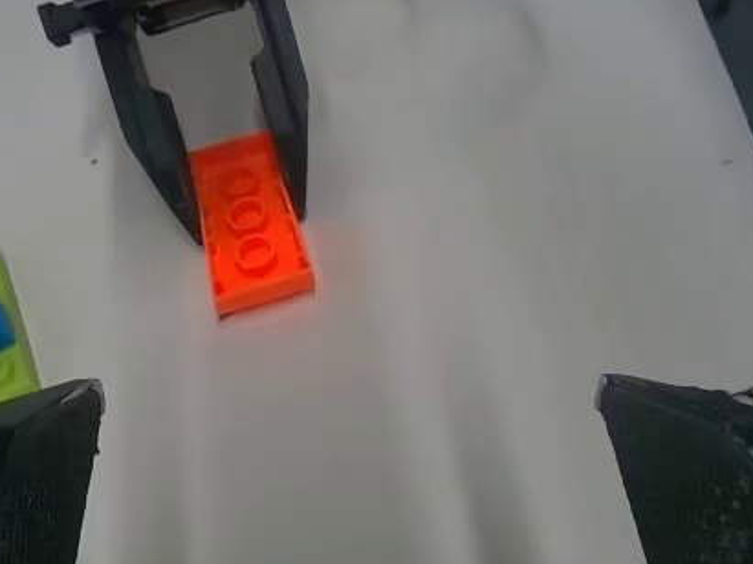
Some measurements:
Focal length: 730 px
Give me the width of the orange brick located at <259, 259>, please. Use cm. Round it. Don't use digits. Three centimetres
